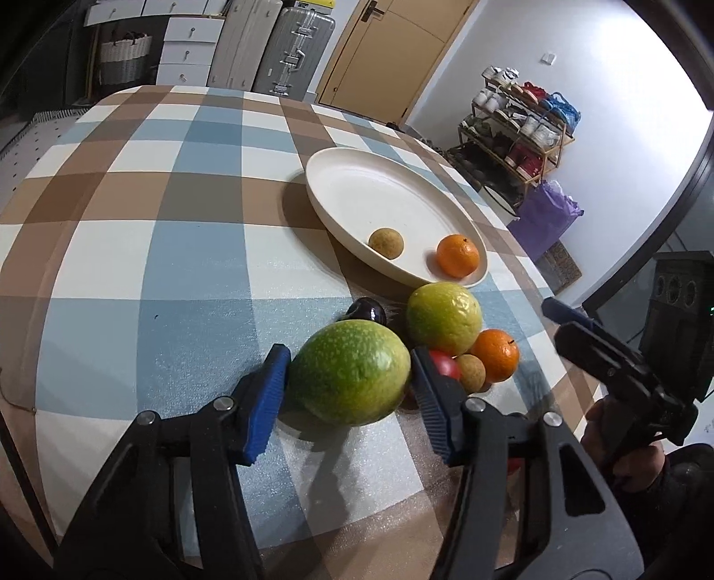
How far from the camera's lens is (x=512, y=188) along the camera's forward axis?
141.4cm

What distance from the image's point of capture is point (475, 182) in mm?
1516

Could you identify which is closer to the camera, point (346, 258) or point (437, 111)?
point (346, 258)

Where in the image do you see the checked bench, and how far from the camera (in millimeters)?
(179, 268), 140 millimeters

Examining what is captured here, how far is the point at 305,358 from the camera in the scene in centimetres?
10.5

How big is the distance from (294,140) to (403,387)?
0.312 metres

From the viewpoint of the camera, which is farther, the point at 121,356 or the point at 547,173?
the point at 547,173

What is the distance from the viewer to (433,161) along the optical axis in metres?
0.509

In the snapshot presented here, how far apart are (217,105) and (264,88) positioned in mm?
1476

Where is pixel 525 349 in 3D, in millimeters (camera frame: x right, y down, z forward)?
(181, 71, 234)

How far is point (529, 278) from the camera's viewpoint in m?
0.355

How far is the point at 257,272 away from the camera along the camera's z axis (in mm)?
163

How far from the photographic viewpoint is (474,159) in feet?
5.282

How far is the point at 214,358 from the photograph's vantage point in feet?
0.392

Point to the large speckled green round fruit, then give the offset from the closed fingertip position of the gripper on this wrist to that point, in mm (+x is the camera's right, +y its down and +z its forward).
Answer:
(350, 373), offset (1, 0, -33)

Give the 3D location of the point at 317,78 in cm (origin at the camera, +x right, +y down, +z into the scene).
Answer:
(-26.9, -169.0, 184.4)

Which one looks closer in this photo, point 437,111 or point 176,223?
point 176,223

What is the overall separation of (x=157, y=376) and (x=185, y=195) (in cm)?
14.0
